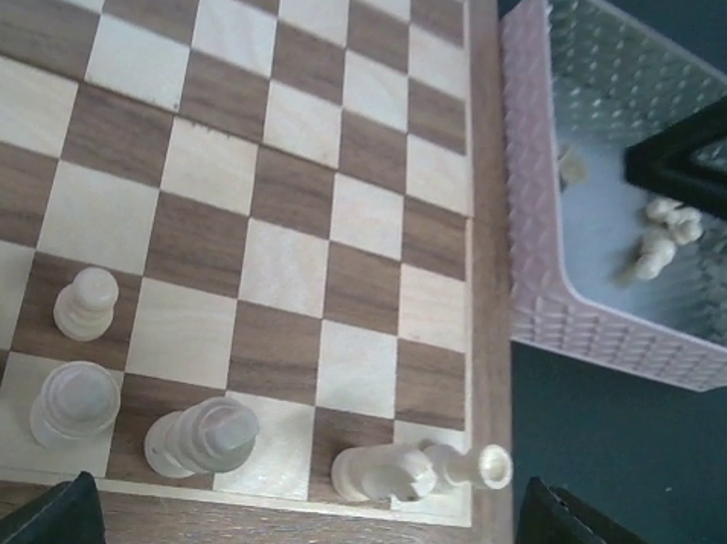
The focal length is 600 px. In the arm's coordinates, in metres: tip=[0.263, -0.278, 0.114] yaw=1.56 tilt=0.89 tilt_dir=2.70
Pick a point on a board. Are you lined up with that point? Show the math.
Board: pixel (223, 124)
Spot straight below the gripper: (177, 518)
Gap right in the image ≈ 0.004 m
Gap up in the image ≈ 0.129 m
Image right, in the arm's axes = (cos(yaw), sin(yaw)) = (cos(1.56), sin(1.56)) = (0.011, 1.000)
Image up, in the arm's axes = (-sin(yaw), cos(yaw)) = (-1.000, 0.011)
Move = gap right × image right + gap up × image up = 0.004 × (0.011, 1.000) + 0.129 × (-1.000, 0.011) = (-0.129, 0.005) m
Goal = tip + move = (0.263, -0.278) + (-0.129, 0.005) = (0.134, -0.273) m
Distance to move = √((-0.129)² + 0.005²) = 0.129 m
Lined up (within 0.02 m)? 0.129 ≥ 0.02, so no
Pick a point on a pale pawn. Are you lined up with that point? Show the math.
Pale pawn: pixel (84, 305)
Spot straight below the gripper: (177, 518)
Gap right in the image ≈ -0.034 m
Gap up in the image ≈ 0.050 m
Image right, in the arm's axes = (cos(yaw), sin(yaw)) = (cos(1.56), sin(1.56)) = (0.011, 1.000)
Image up, in the arm's axes = (-sin(yaw), cos(yaw)) = (-1.000, 0.011)
Move = gap right × image right + gap up × image up = -0.034 × (0.011, 1.000) + 0.050 × (-1.000, 0.011) = (-0.050, -0.033) m
Goal = tip + move = (0.263, -0.278) + (-0.050, -0.033) = (0.213, -0.311) m
Distance to move = √((-0.050)² + (-0.033)²) = 0.060 m
Lined up (within 0.02 m)? 0.060 ≥ 0.02, so no
